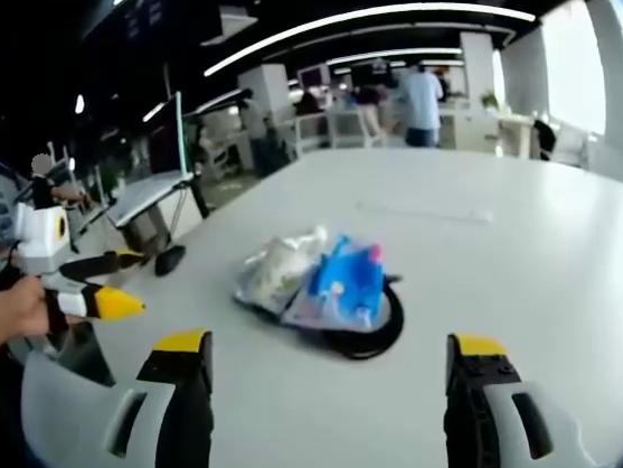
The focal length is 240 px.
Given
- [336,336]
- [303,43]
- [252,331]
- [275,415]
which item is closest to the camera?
[275,415]

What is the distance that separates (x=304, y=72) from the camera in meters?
2.937

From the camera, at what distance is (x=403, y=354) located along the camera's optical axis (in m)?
0.222

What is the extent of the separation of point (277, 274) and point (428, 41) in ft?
20.296

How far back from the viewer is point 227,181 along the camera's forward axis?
3976 millimetres

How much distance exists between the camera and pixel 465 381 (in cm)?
6.0

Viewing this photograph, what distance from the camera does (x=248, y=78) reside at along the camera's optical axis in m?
4.558

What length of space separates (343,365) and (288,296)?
0.108 m

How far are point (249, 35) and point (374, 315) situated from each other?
5025 millimetres

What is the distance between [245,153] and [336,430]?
14.596ft

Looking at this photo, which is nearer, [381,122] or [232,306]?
[232,306]

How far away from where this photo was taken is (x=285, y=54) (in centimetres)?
444.3

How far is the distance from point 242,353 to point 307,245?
0.193 metres

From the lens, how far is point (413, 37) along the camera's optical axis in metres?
3.662

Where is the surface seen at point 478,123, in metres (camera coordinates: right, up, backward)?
(2.092, 1.408, -2.202)

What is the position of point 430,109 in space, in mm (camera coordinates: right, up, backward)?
(1256, 1348, -2049)

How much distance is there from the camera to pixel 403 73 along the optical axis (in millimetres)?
2027

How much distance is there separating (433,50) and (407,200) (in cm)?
580.2

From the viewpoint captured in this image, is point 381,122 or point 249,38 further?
point 249,38

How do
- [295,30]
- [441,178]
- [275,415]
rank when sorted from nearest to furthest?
[275,415], [441,178], [295,30]

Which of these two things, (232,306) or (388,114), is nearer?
(232,306)

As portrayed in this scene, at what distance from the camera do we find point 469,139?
2354 millimetres

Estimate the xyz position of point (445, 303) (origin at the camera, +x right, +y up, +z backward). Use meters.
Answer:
(0.172, -0.092, -0.261)
